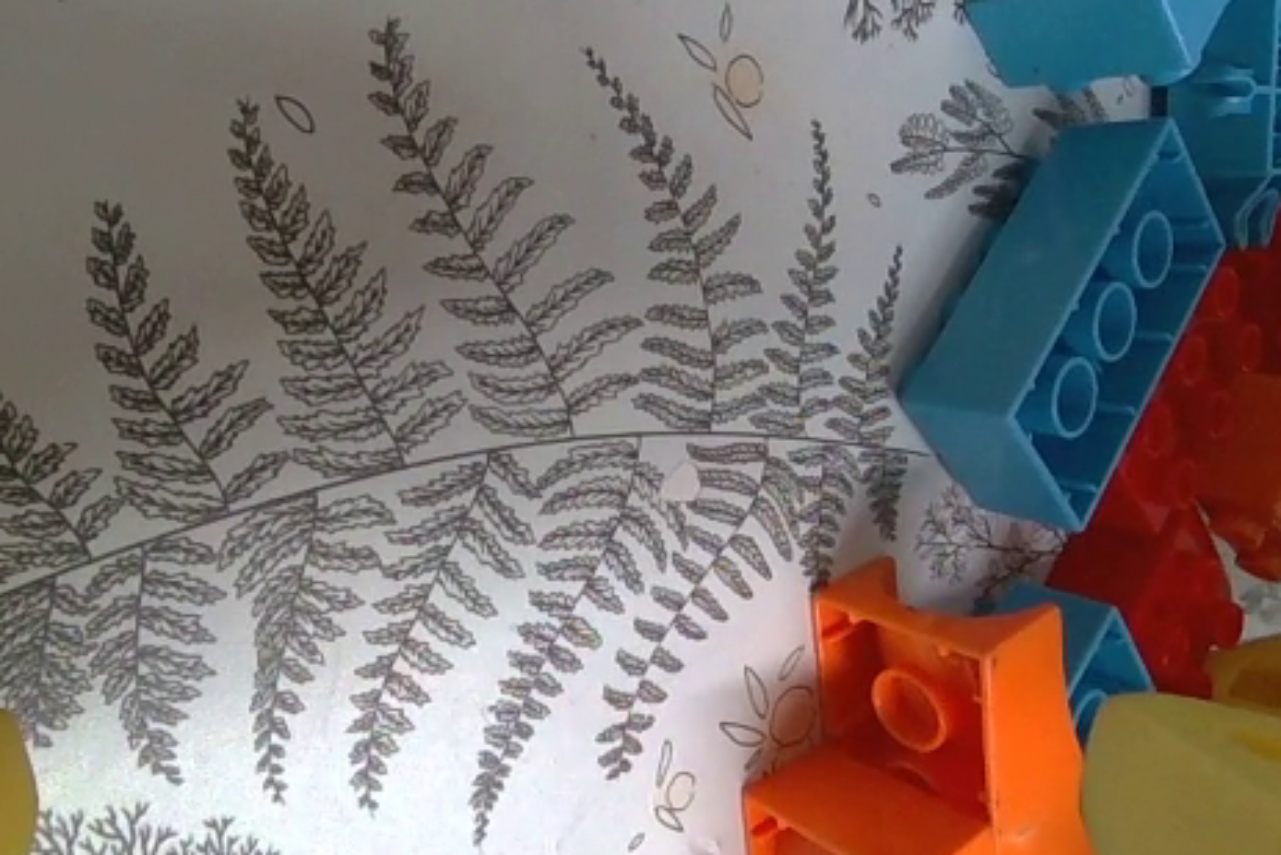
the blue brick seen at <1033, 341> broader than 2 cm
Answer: yes
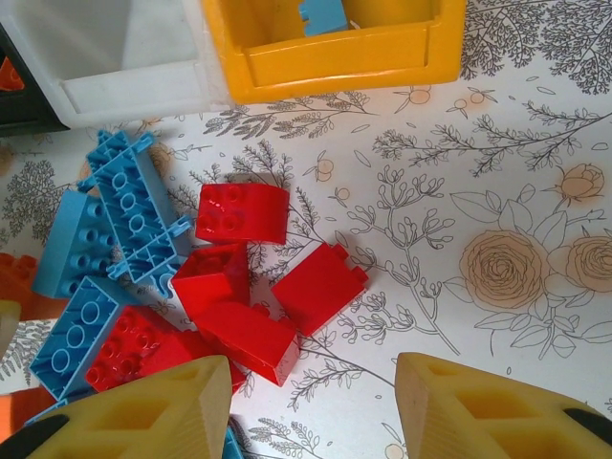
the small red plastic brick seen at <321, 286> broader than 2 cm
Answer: yes
